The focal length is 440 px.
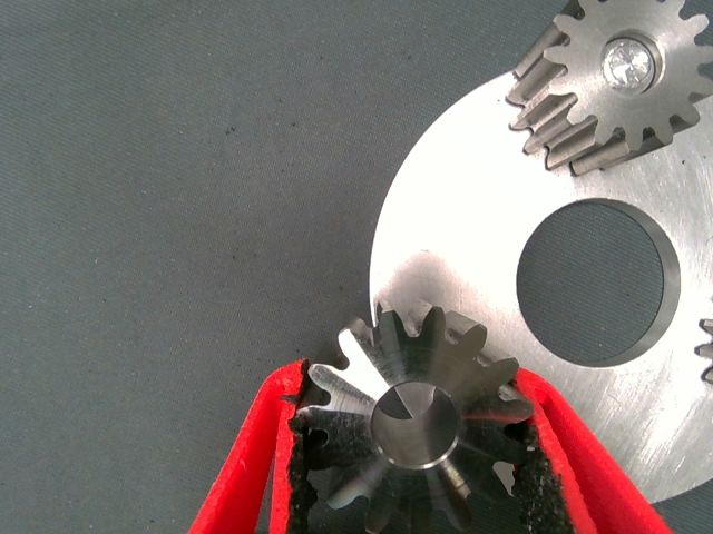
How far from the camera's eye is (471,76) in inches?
5.35

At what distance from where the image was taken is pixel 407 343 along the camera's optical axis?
78 millimetres

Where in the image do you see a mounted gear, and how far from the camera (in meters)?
[608, 78], 0.106 meters

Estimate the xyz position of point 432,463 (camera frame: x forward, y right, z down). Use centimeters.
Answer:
(7.4, 1.2, 3.3)

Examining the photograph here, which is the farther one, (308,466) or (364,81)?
(364,81)

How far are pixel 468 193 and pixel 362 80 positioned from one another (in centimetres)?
4.8

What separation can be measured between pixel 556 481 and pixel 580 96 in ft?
0.286

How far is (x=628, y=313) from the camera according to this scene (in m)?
0.137

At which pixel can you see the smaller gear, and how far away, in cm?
(417, 428), 7.7 cm

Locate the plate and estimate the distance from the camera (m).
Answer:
(457, 221), 0.131 m

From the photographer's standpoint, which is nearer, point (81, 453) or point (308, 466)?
point (308, 466)

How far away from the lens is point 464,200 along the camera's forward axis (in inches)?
5.14

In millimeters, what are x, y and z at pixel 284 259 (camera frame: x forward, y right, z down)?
(134, -24, -4)

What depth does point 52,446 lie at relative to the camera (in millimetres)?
134

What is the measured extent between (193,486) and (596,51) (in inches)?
6.54

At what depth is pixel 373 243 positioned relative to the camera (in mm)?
131

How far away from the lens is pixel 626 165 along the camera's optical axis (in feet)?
0.432

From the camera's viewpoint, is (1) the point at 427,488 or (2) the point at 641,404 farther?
(2) the point at 641,404

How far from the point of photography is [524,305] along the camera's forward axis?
0.135 m

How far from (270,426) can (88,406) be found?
0.291ft
